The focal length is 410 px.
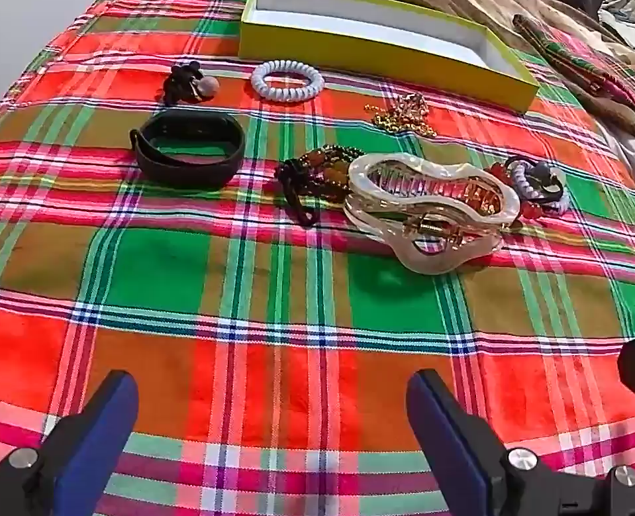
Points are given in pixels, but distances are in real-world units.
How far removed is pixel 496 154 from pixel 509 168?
0.056 feet

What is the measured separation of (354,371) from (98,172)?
175mm

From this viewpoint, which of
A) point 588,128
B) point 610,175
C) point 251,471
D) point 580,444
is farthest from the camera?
point 588,128

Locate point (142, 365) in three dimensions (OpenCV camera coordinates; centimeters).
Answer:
(-6.7, 4.2, 14.5)

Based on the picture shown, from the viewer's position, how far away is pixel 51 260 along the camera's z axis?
0.533 feet

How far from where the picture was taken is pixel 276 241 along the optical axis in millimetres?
193

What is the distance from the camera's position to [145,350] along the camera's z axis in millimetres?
148

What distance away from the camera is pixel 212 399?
0.14m

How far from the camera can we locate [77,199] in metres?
0.19

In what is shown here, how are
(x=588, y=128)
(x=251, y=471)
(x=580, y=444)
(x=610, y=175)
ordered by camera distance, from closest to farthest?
(x=251, y=471), (x=580, y=444), (x=610, y=175), (x=588, y=128)

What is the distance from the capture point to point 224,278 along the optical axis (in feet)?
0.57

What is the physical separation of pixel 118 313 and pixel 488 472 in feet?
0.48

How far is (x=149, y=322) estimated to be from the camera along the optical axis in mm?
156

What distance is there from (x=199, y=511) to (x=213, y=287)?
9.3 cm

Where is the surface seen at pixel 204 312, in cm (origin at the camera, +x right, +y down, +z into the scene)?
(-4.7, 2.3, 16.3)

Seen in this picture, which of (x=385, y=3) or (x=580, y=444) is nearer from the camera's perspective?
(x=580, y=444)

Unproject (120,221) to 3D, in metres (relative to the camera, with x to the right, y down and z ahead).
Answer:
(-0.097, -0.019, 0.185)

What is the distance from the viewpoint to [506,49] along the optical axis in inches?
14.70

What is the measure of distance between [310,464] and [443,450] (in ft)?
0.20

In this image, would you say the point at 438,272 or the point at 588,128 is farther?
the point at 588,128

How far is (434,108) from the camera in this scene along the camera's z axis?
11.99 inches

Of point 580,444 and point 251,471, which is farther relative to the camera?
point 580,444

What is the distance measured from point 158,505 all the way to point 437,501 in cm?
10.3
